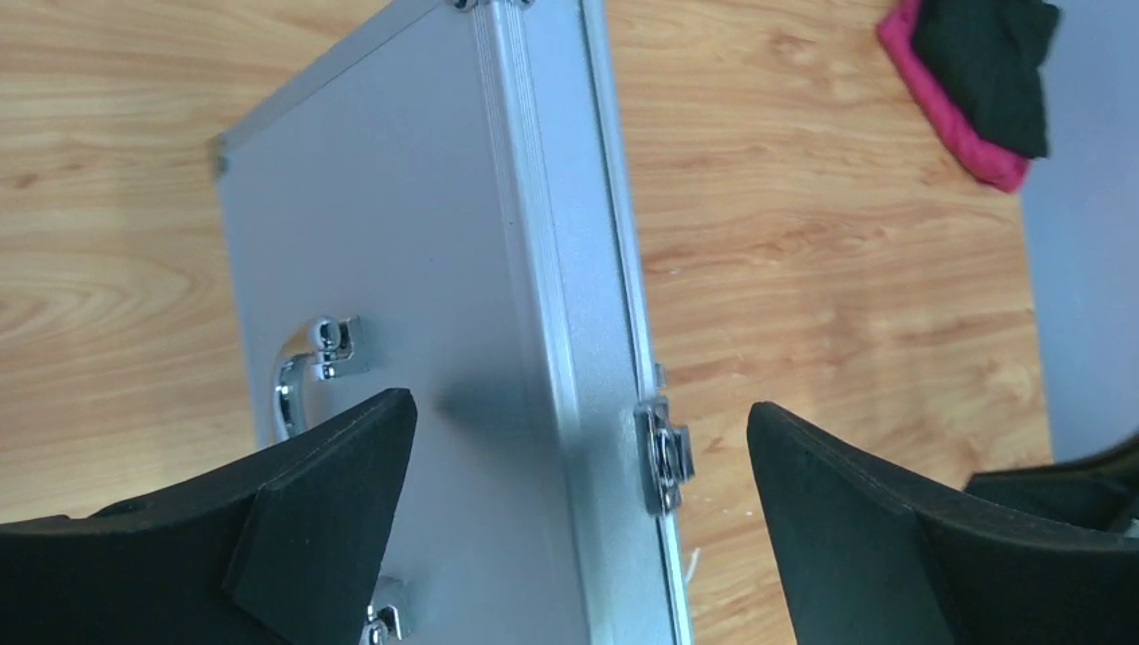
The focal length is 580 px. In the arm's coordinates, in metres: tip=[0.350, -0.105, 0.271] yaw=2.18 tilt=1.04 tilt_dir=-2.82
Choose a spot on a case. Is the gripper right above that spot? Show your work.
Case: pixel (421, 178)
Spot straight below the gripper: (576, 400)
Error right in the picture ≈ -0.039 m
Error up in the picture ≈ 0.059 m
Picture right, in the arm's axes = (cos(yaw), sin(yaw)) = (cos(2.18), sin(2.18)) = (-0.572, 0.820)
Picture up, in the arm's axes = (-sin(yaw), cos(yaw)) = (-0.820, -0.572)
Move = error right × picture right + error up × picture up = -0.039 × (-0.572, 0.820) + 0.059 × (-0.820, -0.572) = (-0.026, -0.066) m
New position = tip + move = (0.350, -0.105) + (-0.026, -0.066) = (0.324, -0.171) m
Distance to move = √((-0.026)² + (-0.066)²) = 0.071 m
Lined up (within 0.02 m)? 0.071 ≥ 0.02, so no
